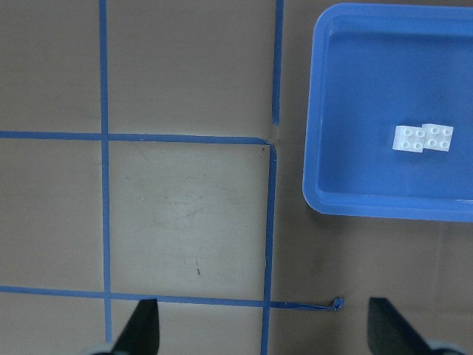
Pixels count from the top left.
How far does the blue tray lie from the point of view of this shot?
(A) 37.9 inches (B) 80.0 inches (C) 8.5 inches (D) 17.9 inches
D
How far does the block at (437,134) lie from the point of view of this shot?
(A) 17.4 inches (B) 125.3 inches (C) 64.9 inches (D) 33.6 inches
A
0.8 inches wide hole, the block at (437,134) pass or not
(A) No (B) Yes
A
